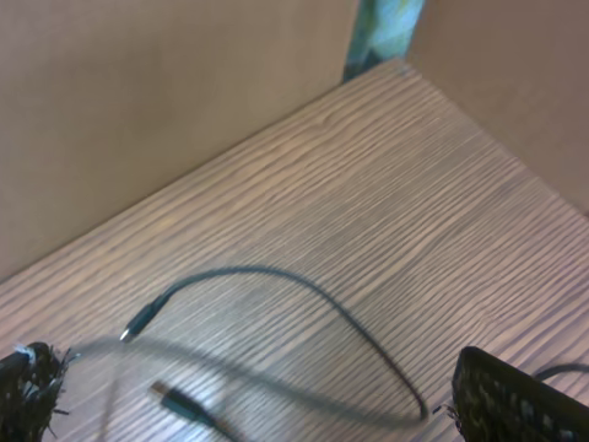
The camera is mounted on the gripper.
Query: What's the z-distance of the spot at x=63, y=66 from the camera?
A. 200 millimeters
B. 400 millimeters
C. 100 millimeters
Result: A
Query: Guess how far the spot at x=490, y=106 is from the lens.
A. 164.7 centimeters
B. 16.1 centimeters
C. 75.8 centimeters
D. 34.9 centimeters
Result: D
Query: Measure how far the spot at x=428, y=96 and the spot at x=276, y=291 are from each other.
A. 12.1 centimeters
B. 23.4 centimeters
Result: B
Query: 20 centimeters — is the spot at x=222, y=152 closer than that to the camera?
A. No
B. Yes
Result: A
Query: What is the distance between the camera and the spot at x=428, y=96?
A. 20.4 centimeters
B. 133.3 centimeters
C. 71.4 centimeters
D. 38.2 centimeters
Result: D
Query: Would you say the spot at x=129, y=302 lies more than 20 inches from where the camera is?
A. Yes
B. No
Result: B
